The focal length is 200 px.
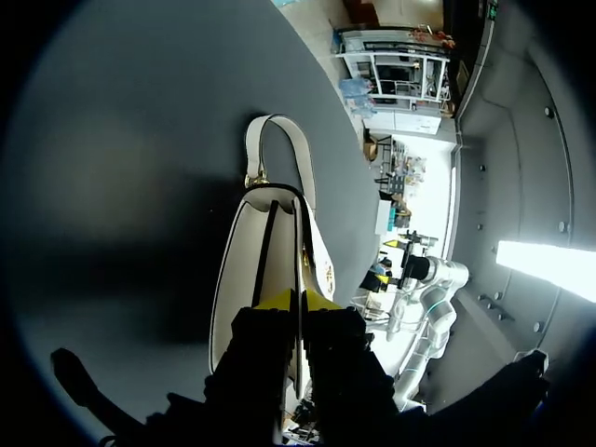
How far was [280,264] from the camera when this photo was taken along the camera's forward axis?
128 millimetres

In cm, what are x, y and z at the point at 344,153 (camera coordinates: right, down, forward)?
(11.1, -16.5, 44.7)

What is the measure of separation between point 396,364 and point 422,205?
520.0 centimetres

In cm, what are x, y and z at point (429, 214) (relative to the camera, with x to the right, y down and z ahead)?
(401.9, -21.1, 504.7)

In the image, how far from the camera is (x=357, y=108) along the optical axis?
10.505ft

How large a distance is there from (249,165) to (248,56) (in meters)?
0.115

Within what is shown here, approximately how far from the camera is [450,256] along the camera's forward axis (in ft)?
14.591

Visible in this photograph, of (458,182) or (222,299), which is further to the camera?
(458,182)

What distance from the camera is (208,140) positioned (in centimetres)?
13.0

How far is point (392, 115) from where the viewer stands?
12.728ft

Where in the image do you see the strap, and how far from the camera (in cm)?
(299, 146), 24.0 cm

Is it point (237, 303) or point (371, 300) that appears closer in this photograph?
point (237, 303)

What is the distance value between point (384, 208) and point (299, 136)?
1.686 metres

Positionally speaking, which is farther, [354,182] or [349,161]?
[354,182]

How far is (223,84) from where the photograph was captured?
0.414 feet

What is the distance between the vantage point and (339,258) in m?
0.547

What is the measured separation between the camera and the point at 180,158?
4.45 inches

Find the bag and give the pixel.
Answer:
(256, 252)

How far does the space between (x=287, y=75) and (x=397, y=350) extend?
6.723 m
